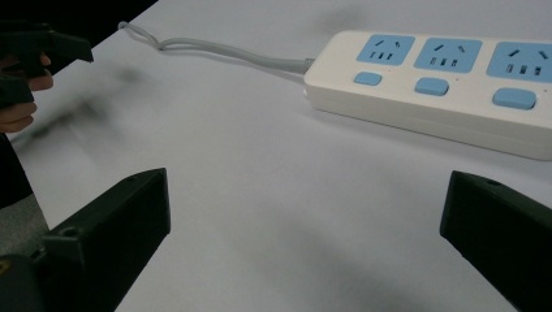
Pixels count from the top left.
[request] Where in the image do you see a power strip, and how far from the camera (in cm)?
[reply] (441, 78), 17.8 centimetres
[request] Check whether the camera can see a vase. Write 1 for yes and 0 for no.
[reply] 0
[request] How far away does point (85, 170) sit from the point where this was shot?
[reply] roughly 29.5 centimetres
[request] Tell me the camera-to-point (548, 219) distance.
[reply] roughly 6.4 centimetres
